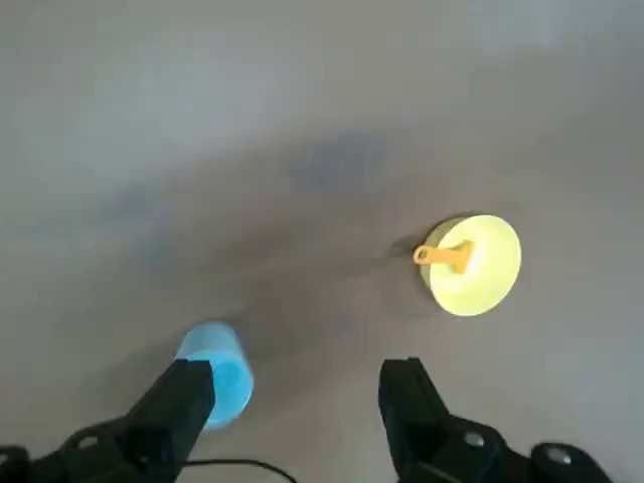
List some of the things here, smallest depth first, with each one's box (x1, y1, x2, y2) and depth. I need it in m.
- blue plastic cup: [175, 321, 254, 431]; 0.363 m
- orange plastic utensil: [413, 240, 474, 275]; 0.451 m
- yellow bowl: [421, 215, 521, 316]; 0.469 m

